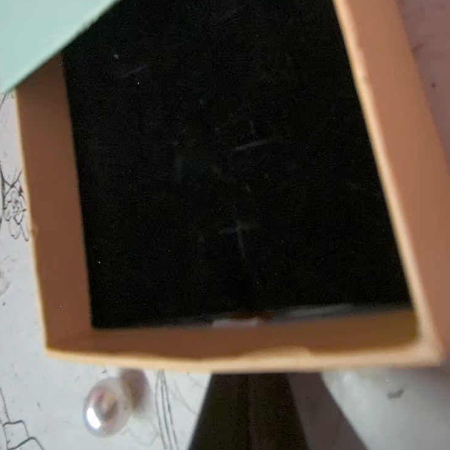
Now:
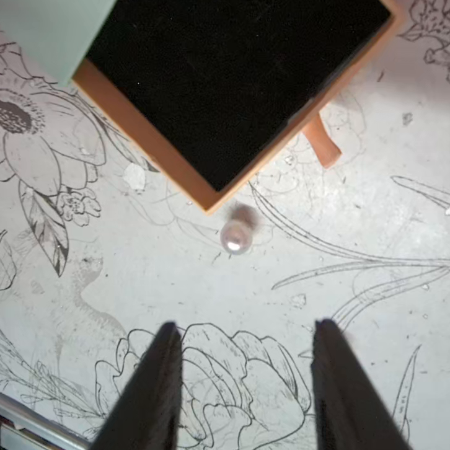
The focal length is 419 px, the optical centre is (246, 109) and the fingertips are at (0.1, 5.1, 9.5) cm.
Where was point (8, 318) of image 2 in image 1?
out of view
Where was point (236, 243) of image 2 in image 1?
[98, 419]
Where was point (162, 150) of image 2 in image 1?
[58, 222]
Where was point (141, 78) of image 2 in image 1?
[90, 125]
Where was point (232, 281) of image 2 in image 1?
[86, 445]
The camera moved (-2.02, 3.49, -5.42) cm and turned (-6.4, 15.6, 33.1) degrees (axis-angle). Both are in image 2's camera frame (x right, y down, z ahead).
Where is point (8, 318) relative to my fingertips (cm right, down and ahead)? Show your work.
In image 1: out of view, so can't triangulate
Depth by eye: about 24.4 cm
Right of the camera: about -13.8 cm
Down from the camera: about 11.4 cm
From the fingertips = (right, down, depth) - fingertips = (-13.8, 11.4, 24.4) - (0.1, 5.1, 9.5) = (-13.9, 6.3, 14.9) cm
Between the fingers? no
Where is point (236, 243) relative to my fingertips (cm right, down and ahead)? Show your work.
In image 1: (98, 419)
Lens distortion: small
With the camera's turn undone = (98, 419) rotated by (6.4, -15.6, -33.1) degrees = (171, 433)
Parallax in y = 433 - 243 = 190 px
Pixels from centre = 433 - 109 = 324 px
Depth = (focal length * move down - pixels from centre * move ahead) / parallax = (419 * 3.49 - 324 * (-5.42)) / 190 = (1462.31 - (-1756.08)) / 190 = 3218.39 / 190 = 16.9 cm
Right of the camera: about -0.4 cm
Down from the camera: about 5.1 cm
From the fingertips = (right, down, depth) - fingertips = (-0.4, 5.1, 16.9) - (0.1, 5.1, 9.5) = (-0.5, 0.0, 7.4) cm
Between the fingers? no
